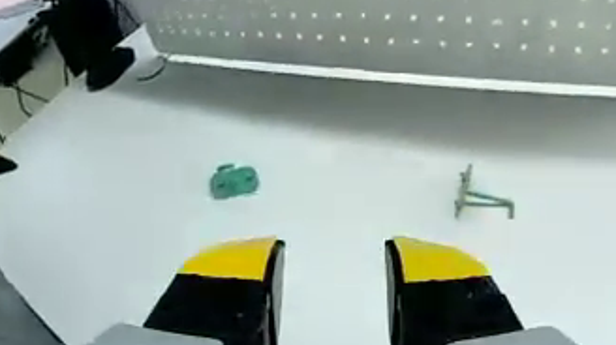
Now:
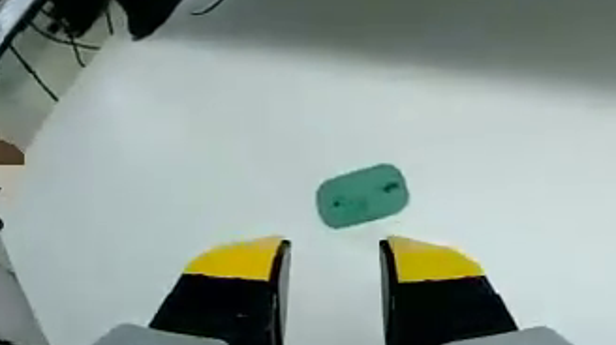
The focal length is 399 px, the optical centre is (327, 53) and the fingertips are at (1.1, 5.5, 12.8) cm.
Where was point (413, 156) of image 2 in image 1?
[266, 166]
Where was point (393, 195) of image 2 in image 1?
[250, 183]
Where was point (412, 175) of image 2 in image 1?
[263, 174]
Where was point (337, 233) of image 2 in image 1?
[219, 202]
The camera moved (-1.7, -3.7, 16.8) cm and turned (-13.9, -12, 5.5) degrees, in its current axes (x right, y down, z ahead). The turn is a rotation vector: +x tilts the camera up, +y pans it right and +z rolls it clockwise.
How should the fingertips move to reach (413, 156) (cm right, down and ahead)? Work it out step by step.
In image 1: (266, 166)
Lens distortion: small
Without the rotation = (266, 166) rotated by (13.9, 12, -5.5) degrees = (357, 67)
Disparity in y = 67 - 156 = -89 px
Pixels from centre = 67 - 53 = 14 px
Depth = (focal length * move down - pixels from centre * move ahead) / disparity = (399 * (-3.7) - 14 * 16.8) / (-89) = (-1476.3 - 235.2) / (-89) = -1711.5 / (-89) = 19.2 cm
Right of the camera ≈ 4.3 cm
Down from the camera ≈ 5.2 cm
Offset = (right, down, depth) - fingertips = (4.3, 5.2, 19.2) - (1.1, 5.5, 12.8) = (3.2, -0.3, 6.4) cm
Between the fingers? no
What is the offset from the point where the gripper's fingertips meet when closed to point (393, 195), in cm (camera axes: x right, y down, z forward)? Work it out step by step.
In image 1: (250, 183)
Lens distortion: small
Without the rotation = (250, 183) rotated by (13.9, 12, -5.5) degrees = (344, 83)
Disparity in y = 83 - 195 = -112 px
Pixels from centre = 83 - 53 = 30 px
Depth = (focal length * move down - pixels from centre * move ahead) / disparity = (399 * (-3.7) - 30 * 16.8) / (-112) = (-1476.3 - 504) / (-112) = -1980.3 / (-112) = 17.7 cm
Right of the camera ≈ 3.1 cm
Down from the camera ≈ 6.7 cm
Offset = (right, down, depth) - fingertips = (3.1, 6.7, 17.7) - (1.1, 5.5, 12.8) = (2.0, 1.2, 4.9) cm
Between the fingers? no
